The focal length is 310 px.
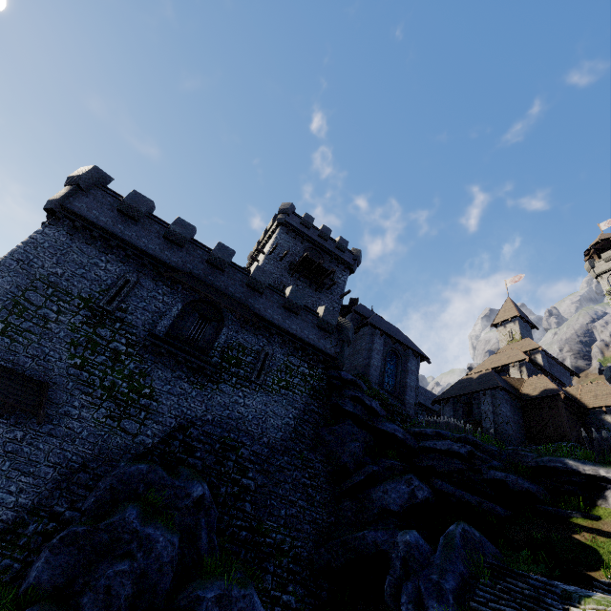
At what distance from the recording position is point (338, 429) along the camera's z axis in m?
19.6

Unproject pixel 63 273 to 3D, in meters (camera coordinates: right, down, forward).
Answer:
(-12.85, -1.70, 16.22)

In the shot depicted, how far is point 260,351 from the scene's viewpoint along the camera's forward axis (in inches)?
788

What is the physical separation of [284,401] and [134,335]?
9588mm

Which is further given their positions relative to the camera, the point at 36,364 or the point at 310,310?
the point at 310,310

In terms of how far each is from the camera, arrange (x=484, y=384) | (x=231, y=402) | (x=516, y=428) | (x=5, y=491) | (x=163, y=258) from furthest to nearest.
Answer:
1. (x=484, y=384)
2. (x=516, y=428)
3. (x=163, y=258)
4. (x=231, y=402)
5. (x=5, y=491)

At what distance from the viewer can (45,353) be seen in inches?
567

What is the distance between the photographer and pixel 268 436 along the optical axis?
1794 cm

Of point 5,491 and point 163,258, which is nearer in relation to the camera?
point 5,491

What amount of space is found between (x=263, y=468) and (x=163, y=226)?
16.0 m

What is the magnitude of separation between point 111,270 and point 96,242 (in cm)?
193

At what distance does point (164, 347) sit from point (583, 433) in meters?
25.9

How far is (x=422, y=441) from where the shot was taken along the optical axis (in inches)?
758

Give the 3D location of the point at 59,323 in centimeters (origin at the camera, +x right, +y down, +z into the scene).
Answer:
(-1223, 88, 1520)

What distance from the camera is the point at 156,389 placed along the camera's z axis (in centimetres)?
1606

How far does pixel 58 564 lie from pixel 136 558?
7.57 feet

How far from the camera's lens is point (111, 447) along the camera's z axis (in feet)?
46.4

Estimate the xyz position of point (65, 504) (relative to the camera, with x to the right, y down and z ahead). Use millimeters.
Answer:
(-9597, 7956, 12211)

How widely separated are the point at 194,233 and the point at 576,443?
31232 mm

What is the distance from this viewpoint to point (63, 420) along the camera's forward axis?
45.0 feet

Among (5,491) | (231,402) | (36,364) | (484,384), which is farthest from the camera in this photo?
(484,384)

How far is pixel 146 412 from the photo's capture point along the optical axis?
50.6 feet

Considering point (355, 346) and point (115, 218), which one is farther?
point (355, 346)
